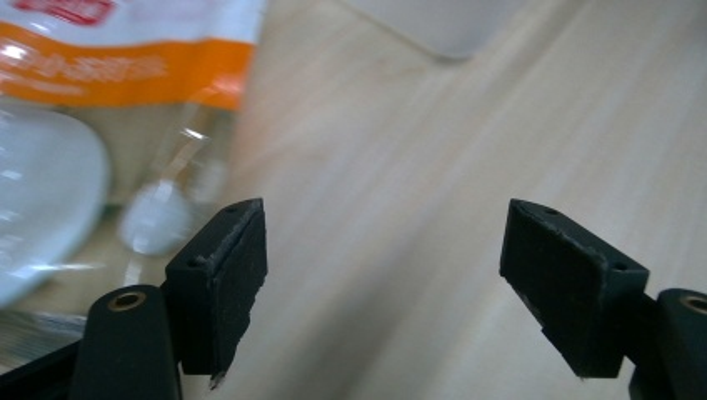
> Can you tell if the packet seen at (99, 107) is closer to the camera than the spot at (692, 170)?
Yes.
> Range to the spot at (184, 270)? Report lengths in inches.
2.5 inches.
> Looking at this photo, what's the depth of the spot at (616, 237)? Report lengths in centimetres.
16.7 centimetres.
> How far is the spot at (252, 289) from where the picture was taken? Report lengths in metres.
0.084 metres.
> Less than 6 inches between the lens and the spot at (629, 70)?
No.
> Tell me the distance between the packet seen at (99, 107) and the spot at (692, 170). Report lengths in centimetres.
28.9 centimetres.
